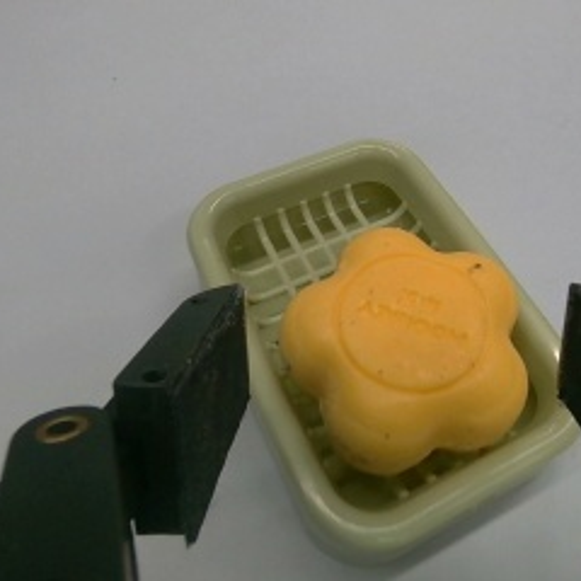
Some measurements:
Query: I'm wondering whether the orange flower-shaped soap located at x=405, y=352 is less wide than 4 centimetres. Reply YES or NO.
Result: NO
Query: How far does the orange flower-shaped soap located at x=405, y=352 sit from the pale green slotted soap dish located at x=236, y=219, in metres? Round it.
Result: 0.08 metres
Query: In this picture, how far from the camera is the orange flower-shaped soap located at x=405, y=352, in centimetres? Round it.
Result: 13 centimetres
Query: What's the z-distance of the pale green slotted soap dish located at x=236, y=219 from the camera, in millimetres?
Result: 176 millimetres
